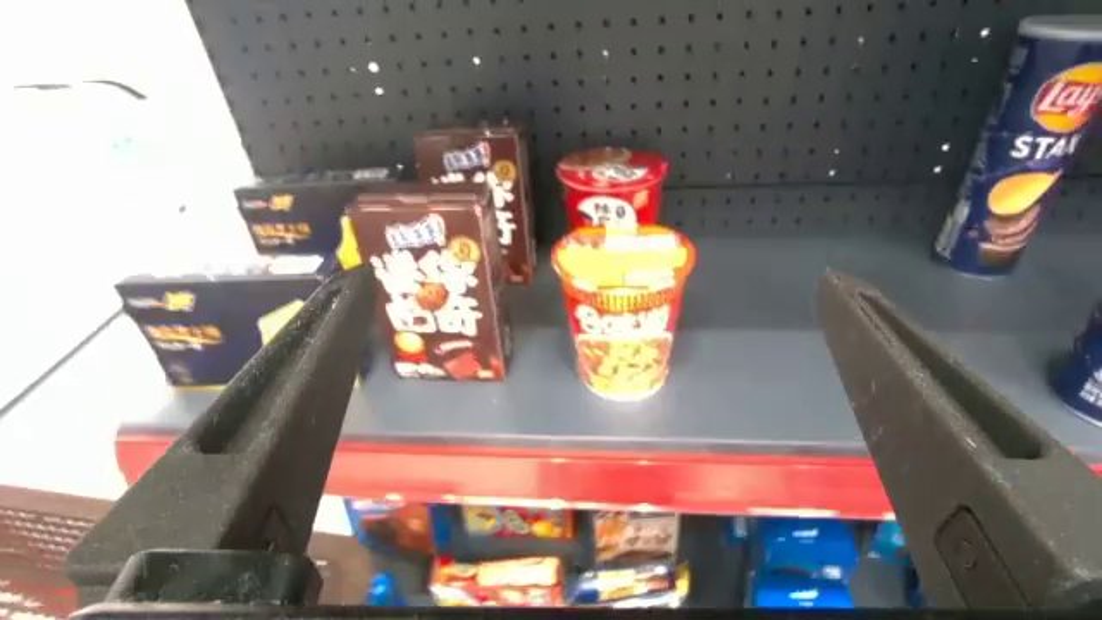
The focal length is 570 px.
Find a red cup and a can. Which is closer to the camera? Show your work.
Red cup: pixel (622, 267), depth ≈ 36.1 cm
Can: pixel (1039, 119), depth ≈ 43.3 cm
Compare the depths: 36.1 < 43.3
Answer: red cup
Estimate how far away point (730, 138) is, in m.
0.547
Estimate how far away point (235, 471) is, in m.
0.070
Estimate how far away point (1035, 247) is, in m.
0.553
